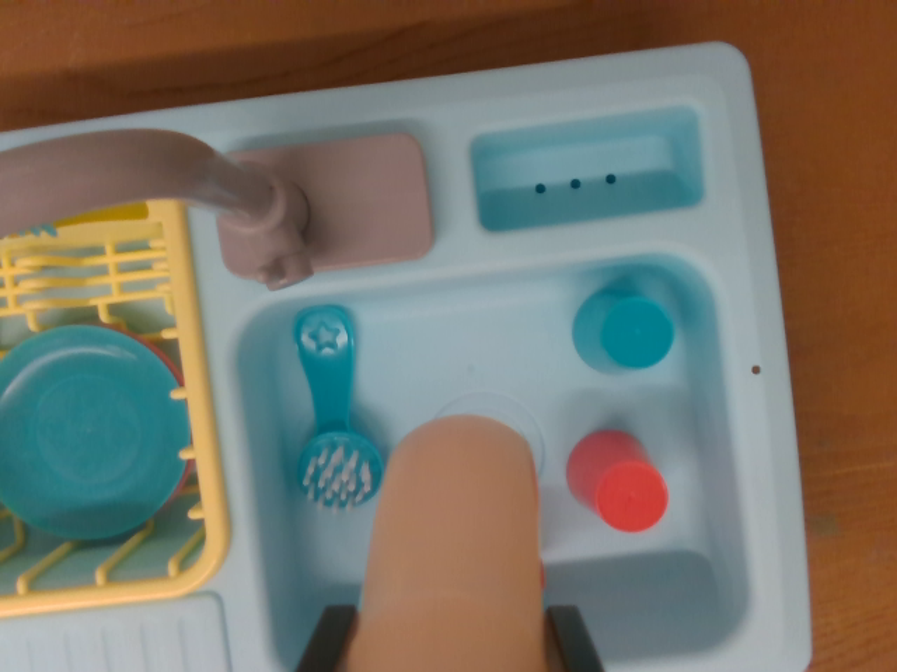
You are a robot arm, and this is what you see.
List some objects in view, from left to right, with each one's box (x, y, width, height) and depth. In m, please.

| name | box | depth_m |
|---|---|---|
| yellow dish rack | [0, 200, 230, 417] | 0.393 |
| brown toy faucet | [0, 129, 313, 161] | 0.193 |
| teal plate | [0, 326, 191, 213] | 0.399 |
| light blue toy sink | [0, 45, 810, 627] | 0.389 |
| blue toy brush | [294, 305, 90, 206] | 0.392 |
| red cup | [566, 430, 103, 102] | 0.360 |
| teal cup | [573, 288, 101, 84] | 0.357 |

